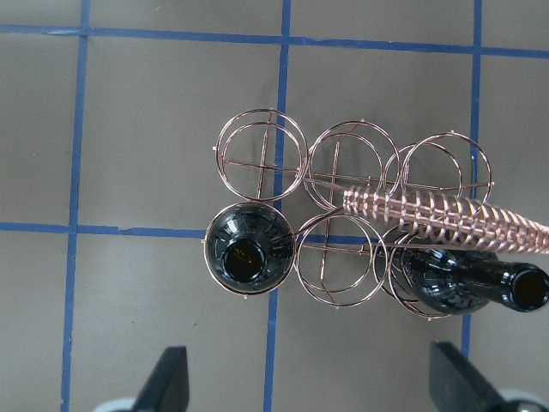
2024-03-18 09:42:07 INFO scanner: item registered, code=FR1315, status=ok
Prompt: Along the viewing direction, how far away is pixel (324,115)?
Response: The camera sees pixel (324,115) at a depth of 0.481 m.

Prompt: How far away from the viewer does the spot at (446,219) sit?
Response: Relative to the camera, the spot at (446,219) sits at a depth of 0.159 m.

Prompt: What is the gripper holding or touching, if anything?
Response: Nothing

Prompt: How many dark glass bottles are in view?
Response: There are two dark glass bottles.

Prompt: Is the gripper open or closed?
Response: Open

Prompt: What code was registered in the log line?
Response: The registered code was FR1315.

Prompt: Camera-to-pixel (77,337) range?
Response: The distance between the lens and pixel (77,337) is 0.476 m.

